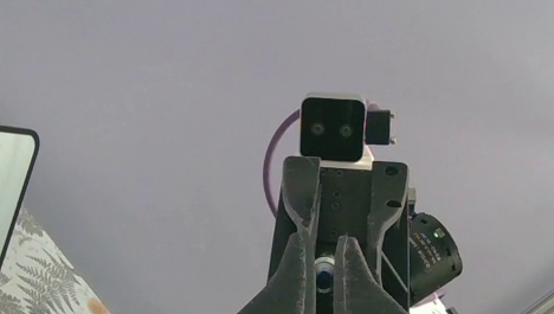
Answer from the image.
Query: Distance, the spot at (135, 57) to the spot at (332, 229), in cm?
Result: ~66.6 centimeters
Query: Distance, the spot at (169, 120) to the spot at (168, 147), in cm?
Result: ~4.5 centimeters
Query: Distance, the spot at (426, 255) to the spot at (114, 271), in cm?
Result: ~65.1 centimeters
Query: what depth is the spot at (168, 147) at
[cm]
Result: ~86.5 centimeters
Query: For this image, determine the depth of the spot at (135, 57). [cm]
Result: ~86.8 centimeters
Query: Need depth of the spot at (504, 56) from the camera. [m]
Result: ~0.824 meters
